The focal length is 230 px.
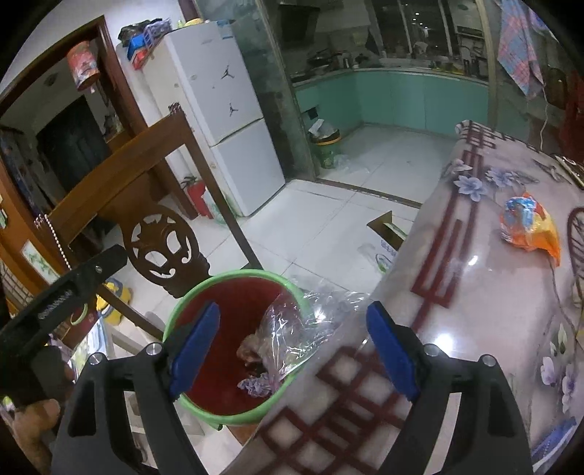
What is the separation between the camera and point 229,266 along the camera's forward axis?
137.9 cm

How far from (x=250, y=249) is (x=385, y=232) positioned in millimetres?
662

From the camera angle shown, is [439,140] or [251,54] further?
[439,140]

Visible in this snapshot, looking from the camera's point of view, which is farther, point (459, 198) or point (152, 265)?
point (152, 265)

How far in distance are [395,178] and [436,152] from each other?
2.268 feet

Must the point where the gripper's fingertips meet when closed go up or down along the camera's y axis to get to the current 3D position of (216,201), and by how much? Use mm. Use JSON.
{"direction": "up", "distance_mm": 141}

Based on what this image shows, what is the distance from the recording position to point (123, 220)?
1.236ft

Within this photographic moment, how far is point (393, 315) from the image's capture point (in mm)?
174

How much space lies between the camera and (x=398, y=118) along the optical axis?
6.837ft

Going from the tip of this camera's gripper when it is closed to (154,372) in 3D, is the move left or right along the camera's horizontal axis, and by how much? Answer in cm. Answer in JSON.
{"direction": "left", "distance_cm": 4.8}

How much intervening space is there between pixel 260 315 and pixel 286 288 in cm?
13.7

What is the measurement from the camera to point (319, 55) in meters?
1.824

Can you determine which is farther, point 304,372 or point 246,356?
point 246,356

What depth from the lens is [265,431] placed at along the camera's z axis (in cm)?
13.6

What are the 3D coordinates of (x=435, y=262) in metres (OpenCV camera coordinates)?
(0.145, 0.016, 0.193)

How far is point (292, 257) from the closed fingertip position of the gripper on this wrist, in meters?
1.151

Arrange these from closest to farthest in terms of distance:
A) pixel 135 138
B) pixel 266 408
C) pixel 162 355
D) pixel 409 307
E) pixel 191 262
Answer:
pixel 162 355 → pixel 409 307 → pixel 266 408 → pixel 135 138 → pixel 191 262

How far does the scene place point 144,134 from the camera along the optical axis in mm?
353

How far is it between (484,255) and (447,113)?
2.453 metres

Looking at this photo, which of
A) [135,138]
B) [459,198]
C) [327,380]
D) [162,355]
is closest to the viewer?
[162,355]

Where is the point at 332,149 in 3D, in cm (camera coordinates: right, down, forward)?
(33.3, -81.1, 173.9)

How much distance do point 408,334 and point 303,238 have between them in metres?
1.283

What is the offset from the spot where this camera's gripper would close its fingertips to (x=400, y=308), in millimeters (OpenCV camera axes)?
(94, 18, 47)

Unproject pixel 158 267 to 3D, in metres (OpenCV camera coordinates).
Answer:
(-0.311, 0.049, 0.456)

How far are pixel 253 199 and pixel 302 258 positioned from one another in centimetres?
66.5

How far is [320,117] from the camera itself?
1.849m

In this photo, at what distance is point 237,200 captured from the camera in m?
1.552
